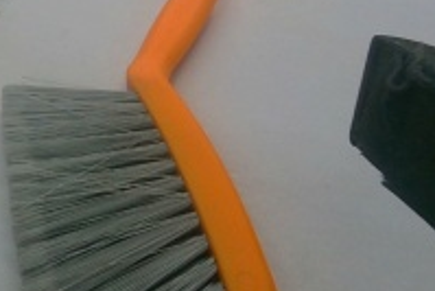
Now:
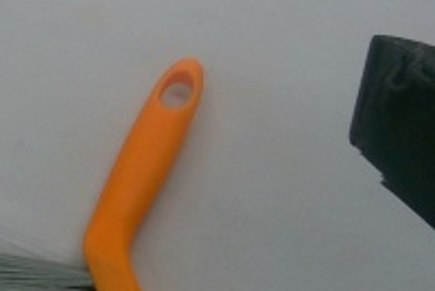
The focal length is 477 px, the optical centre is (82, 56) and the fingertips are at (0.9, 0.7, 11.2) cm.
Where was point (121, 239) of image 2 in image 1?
[162, 70]
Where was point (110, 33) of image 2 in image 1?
out of view
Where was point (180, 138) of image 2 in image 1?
[209, 8]
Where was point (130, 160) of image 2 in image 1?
[165, 21]
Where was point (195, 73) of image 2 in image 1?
out of view
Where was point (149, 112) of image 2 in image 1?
out of view
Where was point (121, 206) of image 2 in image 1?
[159, 51]
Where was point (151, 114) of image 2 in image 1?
out of view
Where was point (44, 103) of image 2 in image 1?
[85, 5]
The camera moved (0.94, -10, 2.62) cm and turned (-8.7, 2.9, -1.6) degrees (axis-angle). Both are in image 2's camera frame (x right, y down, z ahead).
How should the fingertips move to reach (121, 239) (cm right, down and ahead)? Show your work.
Same point in image 1: (162, 70)
Lens distortion: small
With the camera's turn undone = (162, 70) rotated by (8.7, -2.9, 1.6) degrees = (138, -1)
Shift in y = -1 − 239 = -240 px
Pixels from centre = -1 − 56 = -57 px
Depth = (focal length × move down − pixels from centre × move ahead) ÷ shift = (477 × (-10) − (-57) × 2.62) ÷ (-240) = (-4770 − (-149.34)) ÷ (-240) = -4620.66 ÷ (-240) = 19.3 cm
Right of the camera = (x − centre x) × depth ÷ focal length = (121 − 82) × 19.3 ÷ 477 = 1.6 cm
Down from the camera = (y − centre y) × depth ÷ focal length = (239 − 56) × 19.3 ÷ 477 = 7.4 cm
Offset = (right, down, depth) − fingertips = (1.6, 7.4, 19.3) − (0.9, 0.7, 11.2) = (0.7, 6.7, 8.1) cm
If I closed now, would that point be between the fingertips? no
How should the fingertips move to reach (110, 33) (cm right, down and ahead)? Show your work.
Same point in image 1: out of view, so can't triangulate
Depth ≈ 28.6 cm
Right of the camera = (x − centre x) × depth ÷ focal length = (110 − 82) × 28.6 ÷ 477 = 1.7 cm
Down from the camera = (y − centre y) × depth ÷ focal length = (33 − 56) × 28.6 ÷ 477 = -1.4 cm
Offset = (right, down, depth) − fingertips = (1.7, -1.4, 28.6) − (0.9, 0.7, 11.2) = (0.8, -2.1, 17.4) cm
If I closed now, would that point be between the fingertips? no
